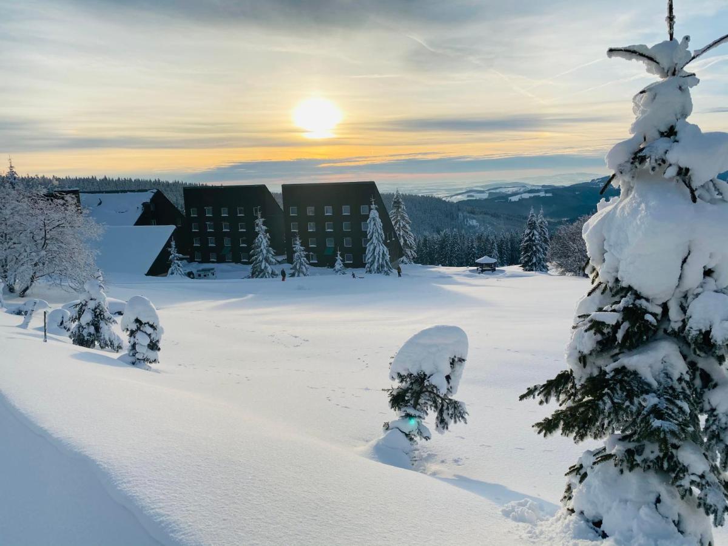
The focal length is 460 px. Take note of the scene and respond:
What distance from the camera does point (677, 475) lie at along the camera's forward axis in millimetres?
3875

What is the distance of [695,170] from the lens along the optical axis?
424cm

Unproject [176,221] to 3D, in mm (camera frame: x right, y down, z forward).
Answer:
(-25086, -6849, 61375)

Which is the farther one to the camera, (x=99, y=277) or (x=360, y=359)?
(x=99, y=277)

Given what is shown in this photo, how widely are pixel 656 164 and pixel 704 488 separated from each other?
2.86 metres

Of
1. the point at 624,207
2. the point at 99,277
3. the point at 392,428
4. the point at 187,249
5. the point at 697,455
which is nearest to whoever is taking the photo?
the point at 697,455

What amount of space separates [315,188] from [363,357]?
138ft

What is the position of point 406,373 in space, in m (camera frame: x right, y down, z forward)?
(0.76, 1.82, 8.32)

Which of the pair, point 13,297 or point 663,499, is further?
point 13,297

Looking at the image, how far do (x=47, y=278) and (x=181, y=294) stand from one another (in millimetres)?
8276

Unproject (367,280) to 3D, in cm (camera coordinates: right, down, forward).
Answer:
(35, 68, 4131)

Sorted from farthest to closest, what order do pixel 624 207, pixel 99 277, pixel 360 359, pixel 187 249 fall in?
pixel 187 249 > pixel 99 277 > pixel 360 359 > pixel 624 207

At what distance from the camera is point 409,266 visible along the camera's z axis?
201 feet

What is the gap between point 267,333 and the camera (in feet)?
69.9

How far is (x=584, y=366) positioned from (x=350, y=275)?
1653 inches

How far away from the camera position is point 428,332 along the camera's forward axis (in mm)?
8383

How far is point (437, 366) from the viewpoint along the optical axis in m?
8.20

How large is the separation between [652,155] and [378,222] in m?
47.5

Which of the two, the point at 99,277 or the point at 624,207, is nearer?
the point at 624,207

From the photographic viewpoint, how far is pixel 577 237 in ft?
197

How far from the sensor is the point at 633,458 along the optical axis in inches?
164

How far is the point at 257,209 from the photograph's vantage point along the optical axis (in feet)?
187

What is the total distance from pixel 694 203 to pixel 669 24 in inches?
73.9
